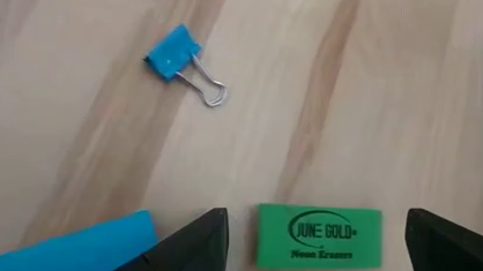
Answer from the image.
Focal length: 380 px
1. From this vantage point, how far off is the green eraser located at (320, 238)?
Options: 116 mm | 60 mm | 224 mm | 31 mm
116 mm
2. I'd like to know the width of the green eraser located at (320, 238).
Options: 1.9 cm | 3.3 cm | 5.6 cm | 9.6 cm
1.9 cm
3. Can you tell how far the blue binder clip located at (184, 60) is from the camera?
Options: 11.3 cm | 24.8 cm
11.3 cm
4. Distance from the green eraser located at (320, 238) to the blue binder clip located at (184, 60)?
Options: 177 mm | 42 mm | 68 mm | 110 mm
68 mm
